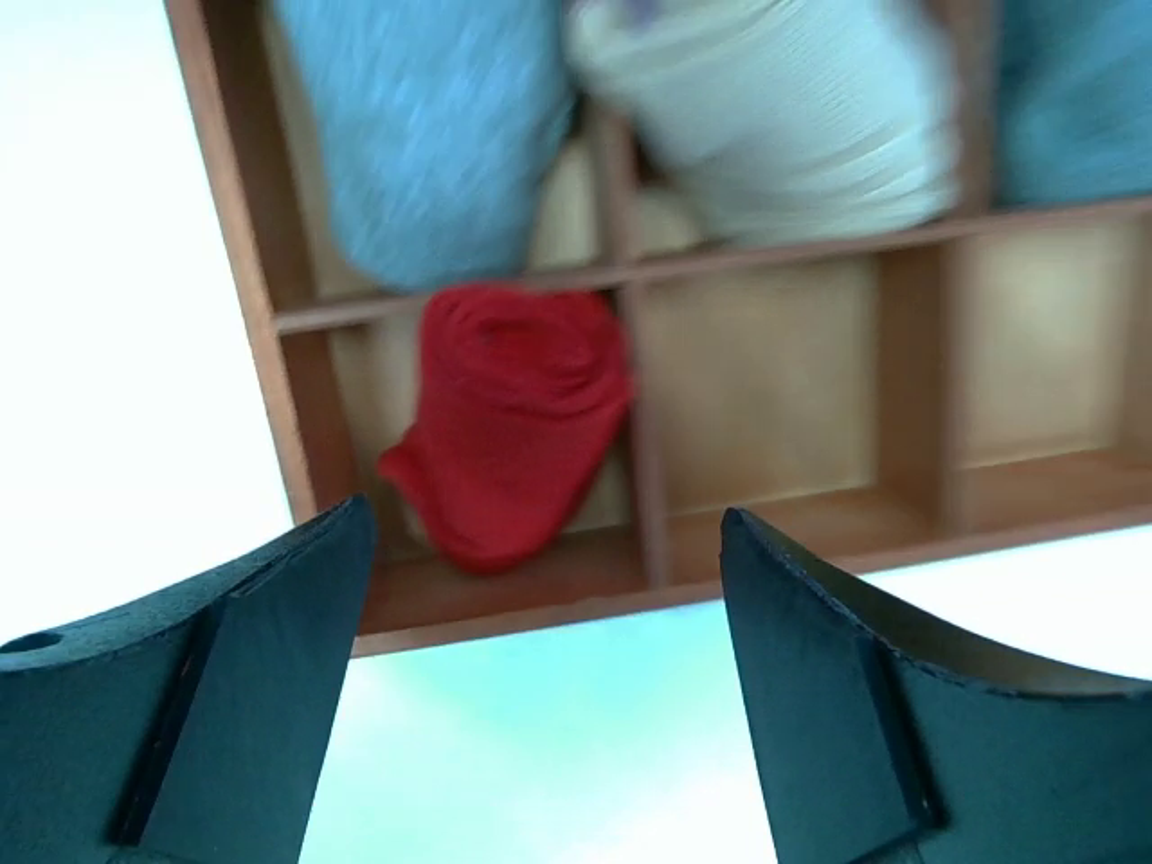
(1) Would the rolled red sock located at <513, 418> make it through a 30 mm-wide passage? Return a boolean.
Solution: False
(2) how far away is the rolled red sock located at <513, 418> from the camera in this shot
Solution: 182 mm, roughly.
